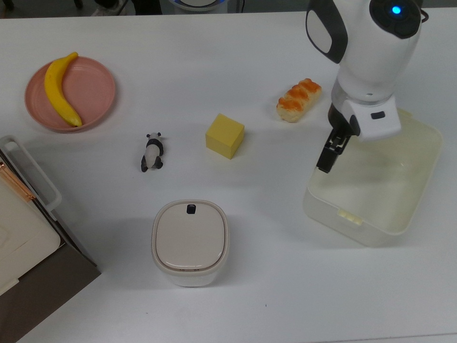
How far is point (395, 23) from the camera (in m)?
0.530
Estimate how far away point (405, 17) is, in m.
0.534
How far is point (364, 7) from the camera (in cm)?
54.3
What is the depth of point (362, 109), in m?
0.638
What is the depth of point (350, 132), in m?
0.716
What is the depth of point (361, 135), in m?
0.636
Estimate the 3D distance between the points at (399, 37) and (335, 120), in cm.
19.9
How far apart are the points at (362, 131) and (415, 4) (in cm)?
20.1
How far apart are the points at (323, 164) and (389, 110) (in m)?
0.165
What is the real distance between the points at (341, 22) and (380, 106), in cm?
14.2
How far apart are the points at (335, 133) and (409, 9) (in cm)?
24.4
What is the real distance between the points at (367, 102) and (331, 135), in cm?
13.9
